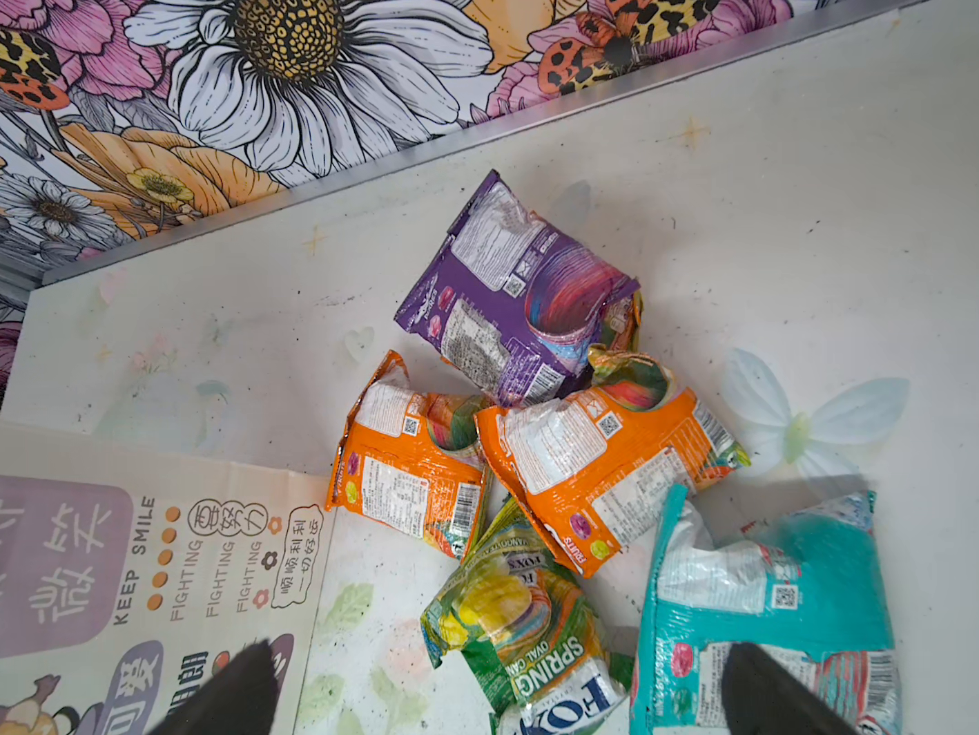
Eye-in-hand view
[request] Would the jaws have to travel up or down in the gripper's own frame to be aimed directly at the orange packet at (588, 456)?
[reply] It's down.
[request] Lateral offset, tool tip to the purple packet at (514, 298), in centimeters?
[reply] That's 1.4 centimeters to the right.
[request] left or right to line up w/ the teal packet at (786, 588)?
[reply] For the teal packet at (786, 588), it's right.
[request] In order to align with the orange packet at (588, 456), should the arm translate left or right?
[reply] Confirmed: right.
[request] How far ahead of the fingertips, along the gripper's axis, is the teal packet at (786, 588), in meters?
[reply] 0.111 meters along the approach axis.
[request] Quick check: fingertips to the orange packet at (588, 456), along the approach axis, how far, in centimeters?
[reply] Approximately 17.2 centimeters.
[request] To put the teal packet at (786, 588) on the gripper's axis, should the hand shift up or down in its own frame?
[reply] Go down.
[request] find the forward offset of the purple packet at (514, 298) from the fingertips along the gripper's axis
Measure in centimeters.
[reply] Roughly 24.9 centimeters ahead of the tips.
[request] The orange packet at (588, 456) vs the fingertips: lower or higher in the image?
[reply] In the image, the orange packet at (588, 456) appears higher than the fingertips.
